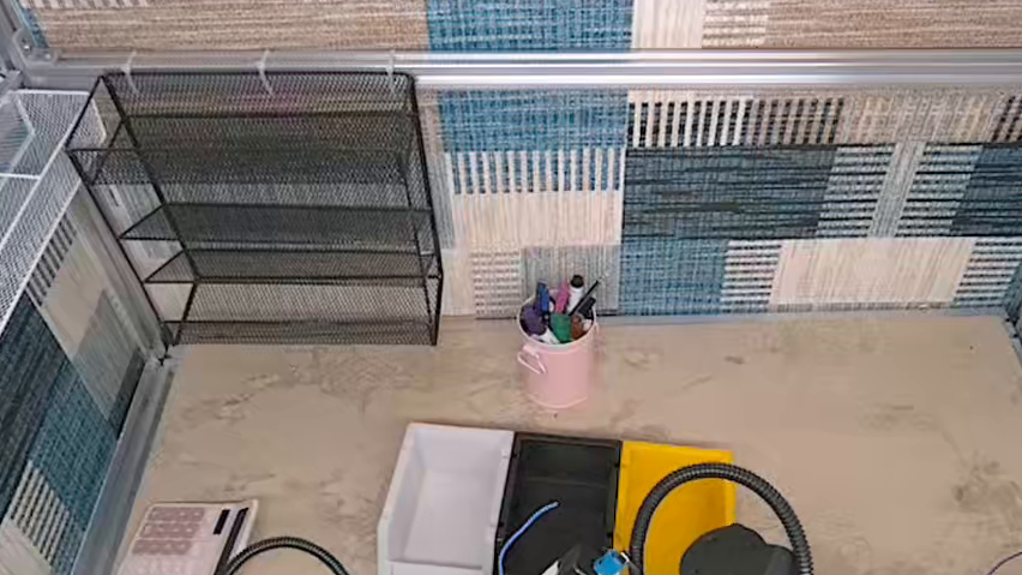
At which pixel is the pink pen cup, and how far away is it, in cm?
(563, 376), 110.4 cm
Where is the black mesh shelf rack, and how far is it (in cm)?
(258, 208), 112.8 cm
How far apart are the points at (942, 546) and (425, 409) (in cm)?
63.3
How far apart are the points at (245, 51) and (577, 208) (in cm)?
42.1
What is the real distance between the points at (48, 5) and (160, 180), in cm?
21.0
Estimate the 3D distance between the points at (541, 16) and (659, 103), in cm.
17.2
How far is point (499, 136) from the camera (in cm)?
106.7
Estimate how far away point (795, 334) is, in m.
1.23
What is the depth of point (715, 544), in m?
0.57
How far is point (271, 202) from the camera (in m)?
1.12
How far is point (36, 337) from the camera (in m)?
0.99
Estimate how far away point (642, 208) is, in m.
1.15
